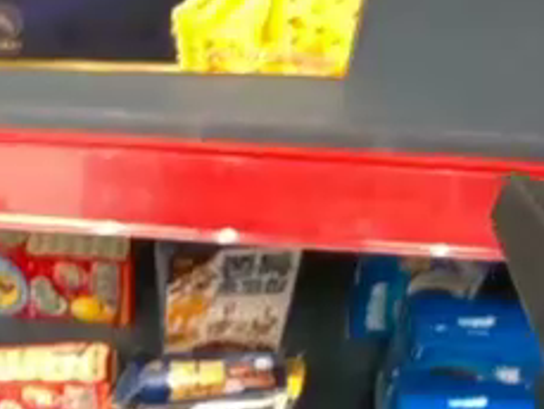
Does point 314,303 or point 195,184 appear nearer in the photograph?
point 195,184

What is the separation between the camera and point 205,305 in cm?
61.8

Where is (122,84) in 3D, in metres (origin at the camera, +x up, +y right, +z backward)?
(0.048, -0.060, -0.311)

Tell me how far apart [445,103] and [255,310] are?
1.103 ft

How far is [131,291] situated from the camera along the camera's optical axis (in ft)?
2.132

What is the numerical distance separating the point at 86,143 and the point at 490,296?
0.404 m

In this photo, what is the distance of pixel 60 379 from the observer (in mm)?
552

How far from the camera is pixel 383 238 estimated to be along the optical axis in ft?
1.003

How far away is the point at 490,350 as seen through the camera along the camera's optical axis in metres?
0.573

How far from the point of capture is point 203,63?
320mm

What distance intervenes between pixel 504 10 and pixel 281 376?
26.0 cm

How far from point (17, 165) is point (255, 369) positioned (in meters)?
0.281

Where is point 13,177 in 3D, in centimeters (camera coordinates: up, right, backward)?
(1.0, -9.7, -28.3)

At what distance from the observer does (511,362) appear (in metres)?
0.573

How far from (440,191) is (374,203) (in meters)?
0.024

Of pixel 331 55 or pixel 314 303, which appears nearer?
pixel 331 55

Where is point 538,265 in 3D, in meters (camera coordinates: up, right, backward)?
(-0.009, 0.038, -0.123)

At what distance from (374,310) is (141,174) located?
0.425 metres

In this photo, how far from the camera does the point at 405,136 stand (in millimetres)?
311

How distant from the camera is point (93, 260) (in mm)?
619
